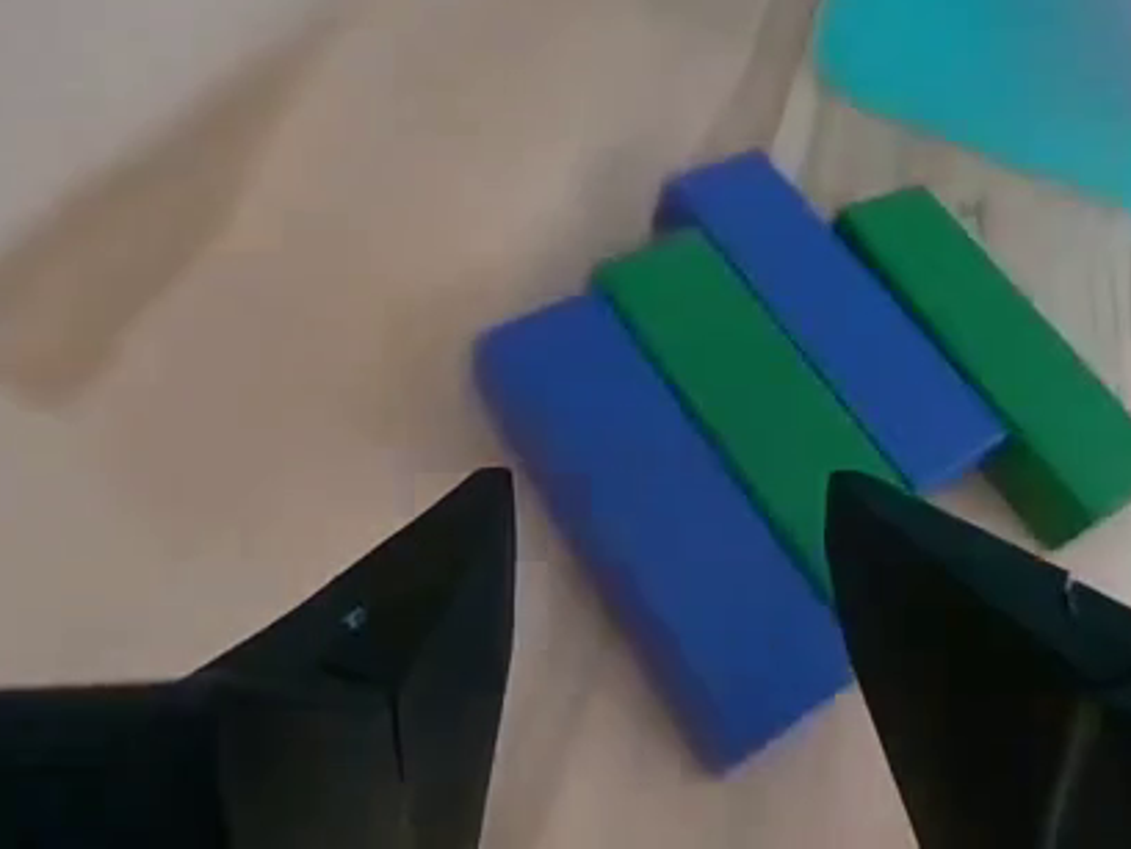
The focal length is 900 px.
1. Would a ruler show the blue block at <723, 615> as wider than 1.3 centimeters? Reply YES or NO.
YES
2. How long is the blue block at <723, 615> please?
about 7.4 centimeters
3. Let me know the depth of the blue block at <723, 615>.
about 13.0 centimeters
